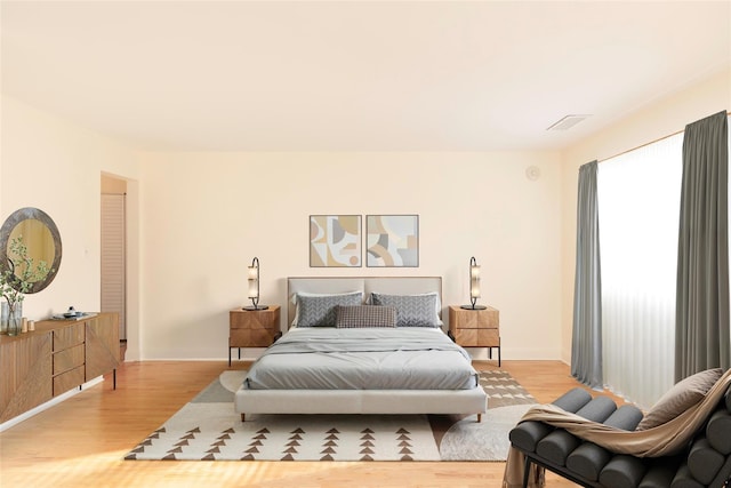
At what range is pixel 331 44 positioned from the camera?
306 centimetres

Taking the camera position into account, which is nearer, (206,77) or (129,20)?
(129,20)

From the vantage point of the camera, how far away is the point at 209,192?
6570 millimetres

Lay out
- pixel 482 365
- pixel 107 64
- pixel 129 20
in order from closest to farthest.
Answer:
pixel 129 20
pixel 107 64
pixel 482 365

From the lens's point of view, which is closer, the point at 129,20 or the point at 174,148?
the point at 129,20

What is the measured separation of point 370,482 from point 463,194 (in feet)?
13.7

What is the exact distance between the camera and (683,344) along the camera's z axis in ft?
12.2

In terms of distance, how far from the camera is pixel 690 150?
372 cm

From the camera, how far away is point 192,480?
3184mm

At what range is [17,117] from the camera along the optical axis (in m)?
4.33

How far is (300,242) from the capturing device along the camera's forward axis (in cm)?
657

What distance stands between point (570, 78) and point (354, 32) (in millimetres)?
1694

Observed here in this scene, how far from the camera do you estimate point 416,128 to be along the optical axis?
17.2 feet

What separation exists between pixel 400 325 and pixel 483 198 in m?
1.96

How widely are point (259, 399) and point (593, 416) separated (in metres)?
2.35

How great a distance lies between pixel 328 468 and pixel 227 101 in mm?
2894

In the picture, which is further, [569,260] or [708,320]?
[569,260]

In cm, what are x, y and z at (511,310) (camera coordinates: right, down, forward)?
(182, 83, 655)

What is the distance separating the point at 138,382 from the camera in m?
5.50

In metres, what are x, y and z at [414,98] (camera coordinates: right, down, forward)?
(0.39, -1.16, 4.19)

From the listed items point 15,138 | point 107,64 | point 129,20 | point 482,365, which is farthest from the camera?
point 482,365

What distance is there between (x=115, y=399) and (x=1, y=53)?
3101 millimetres

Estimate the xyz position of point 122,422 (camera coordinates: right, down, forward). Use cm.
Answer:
(-196, 144, 424)
